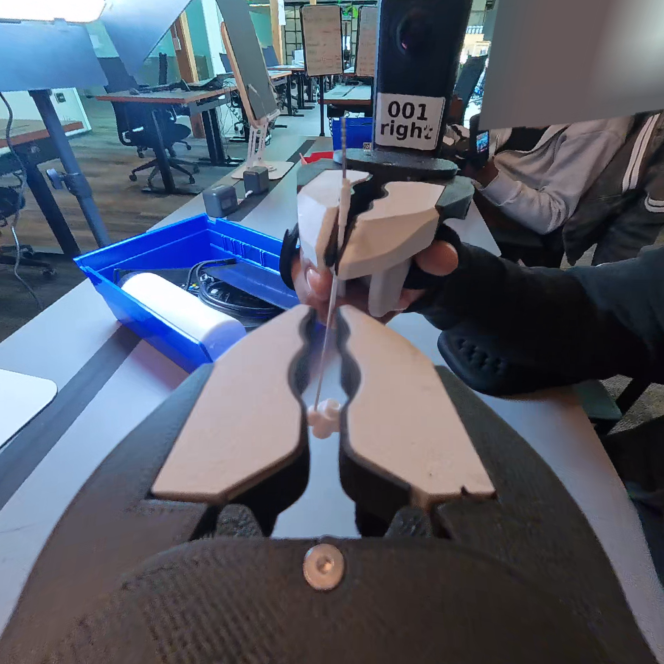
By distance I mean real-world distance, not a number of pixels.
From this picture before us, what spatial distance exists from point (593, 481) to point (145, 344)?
54.2 centimetres

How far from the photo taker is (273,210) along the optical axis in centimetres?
87.1

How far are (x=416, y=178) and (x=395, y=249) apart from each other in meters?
0.081

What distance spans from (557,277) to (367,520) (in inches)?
11.15

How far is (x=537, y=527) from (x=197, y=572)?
0.055 m

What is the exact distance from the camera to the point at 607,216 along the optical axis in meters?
0.935

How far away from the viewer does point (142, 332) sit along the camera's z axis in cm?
45.5

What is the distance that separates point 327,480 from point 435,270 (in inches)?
8.97

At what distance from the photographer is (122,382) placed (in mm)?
420

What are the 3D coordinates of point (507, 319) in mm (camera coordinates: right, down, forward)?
(160, -12, 316)

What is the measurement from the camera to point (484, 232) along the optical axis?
0.760 m

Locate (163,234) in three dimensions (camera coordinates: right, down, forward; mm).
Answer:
(-266, -155, 534)

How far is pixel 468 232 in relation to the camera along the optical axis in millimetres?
759

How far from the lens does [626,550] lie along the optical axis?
0.921ft

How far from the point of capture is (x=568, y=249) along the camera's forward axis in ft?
3.300

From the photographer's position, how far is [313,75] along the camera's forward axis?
207.8 centimetres

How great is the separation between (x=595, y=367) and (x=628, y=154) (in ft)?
2.715

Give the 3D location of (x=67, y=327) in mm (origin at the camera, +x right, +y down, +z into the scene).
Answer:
(-393, -9, 501)
